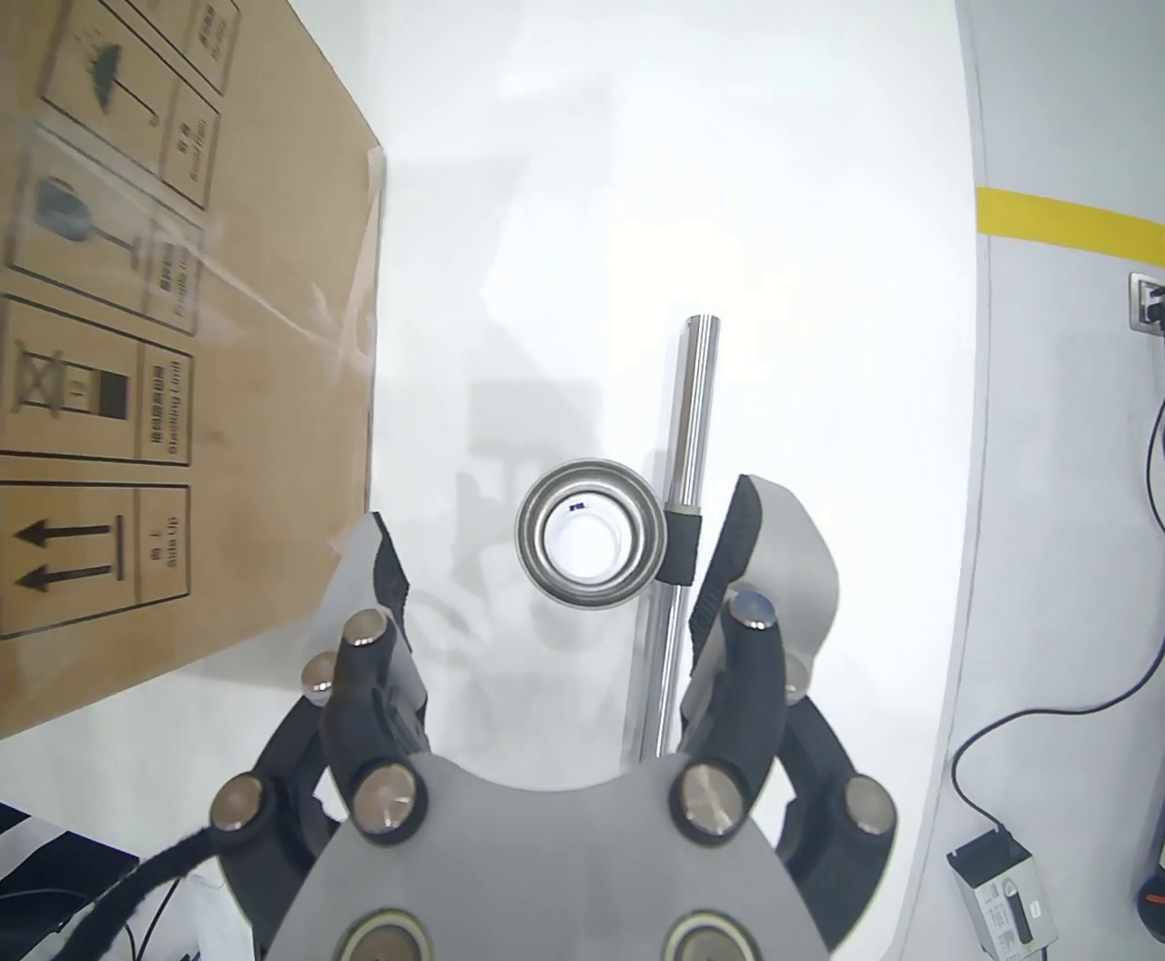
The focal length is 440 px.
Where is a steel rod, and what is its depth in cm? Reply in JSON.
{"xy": [693, 409], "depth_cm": 19.8}
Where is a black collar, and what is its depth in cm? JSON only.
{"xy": [682, 547], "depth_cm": 19.6}
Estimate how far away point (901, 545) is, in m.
0.200
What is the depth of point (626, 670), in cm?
21.6
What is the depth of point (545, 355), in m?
0.220
